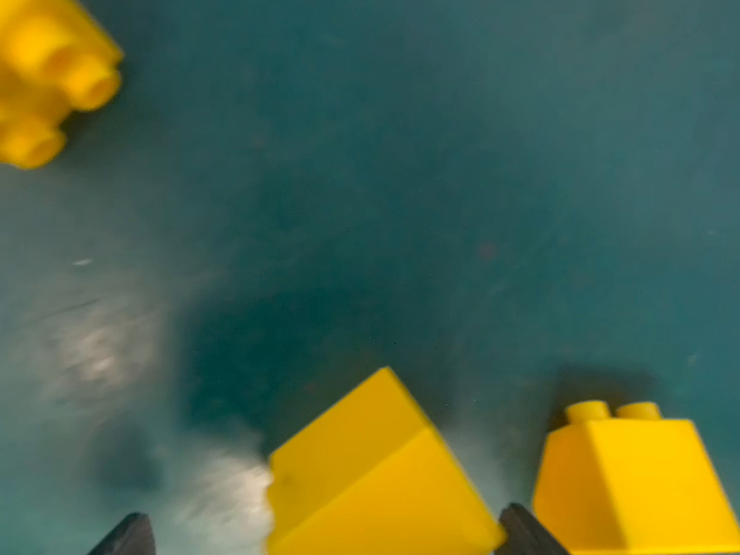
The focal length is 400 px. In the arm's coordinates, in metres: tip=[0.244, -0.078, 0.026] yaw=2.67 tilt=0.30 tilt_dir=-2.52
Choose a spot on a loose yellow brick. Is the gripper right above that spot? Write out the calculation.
Loose yellow brick: at (379, 500)
Going straight down, the gripper lands at: (321, 504)
Offset right in the image ≈ 0.010 m
Offset up in the image ≈ 0.011 m
Image right, in the arm's axes = (cos(yaw), sin(yaw)) = (cos(2.67), sin(2.67)) = (-0.891, 0.454)
Image up, in the arm's axes = (-sin(yaw), cos(yaw)) = (-0.454, -0.891)
Move = offset right × image right + offset up × image up = 0.010 × (-0.891, 0.454) + 0.011 × (-0.454, -0.891) = (-0.014, -0.005) m
New position = tip + move = (0.244, -0.078) + (-0.014, -0.005) = (0.230, -0.083) m
Distance to move = √((-0.014)² + (-0.005)²) = 0.015 m
Lined up (within 0.02 m)? 0.015 < 0.02, so yes
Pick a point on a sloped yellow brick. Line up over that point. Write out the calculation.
Sloped yellow brick: at (636, 488)
Going straight down, the gripper lands at: (321, 504)
Offset right in the image ≈ 0.076 m
Offset up in the image ≈ 0.002 m
Image right, in the arm's axes = (cos(yaw), sin(yaw)) = (cos(2.67), sin(2.67)) = (-0.891, 0.454)
Image up, in the arm's axes = (-sin(yaw), cos(yaw)) = (-0.454, -0.891)
Move = offset right × image right + offset up × image up = 0.076 × (-0.891, 0.454) + 0.002 × (-0.454, -0.891) = (-0.069, 0.033) m
New position = tip + move = (0.244, -0.078) + (-0.069, 0.033) = (0.175, -0.045) m
Distance to move = √((-0.069)² + 0.033²) = 0.076 m
Lined up already (within 0.02 m)? 0.076 ≥ 0.02, so no
